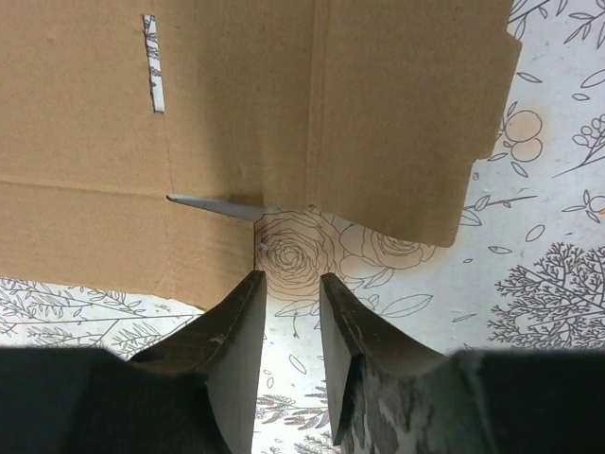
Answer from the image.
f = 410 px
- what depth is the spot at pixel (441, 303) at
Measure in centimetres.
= 15.8
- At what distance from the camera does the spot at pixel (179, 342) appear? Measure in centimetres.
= 8.2
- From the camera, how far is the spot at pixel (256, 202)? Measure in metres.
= 0.151
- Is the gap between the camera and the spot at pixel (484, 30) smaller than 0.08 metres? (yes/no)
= no
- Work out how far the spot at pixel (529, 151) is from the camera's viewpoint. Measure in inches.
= 5.0
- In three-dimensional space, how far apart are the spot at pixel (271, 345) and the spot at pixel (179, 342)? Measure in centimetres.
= 10.6
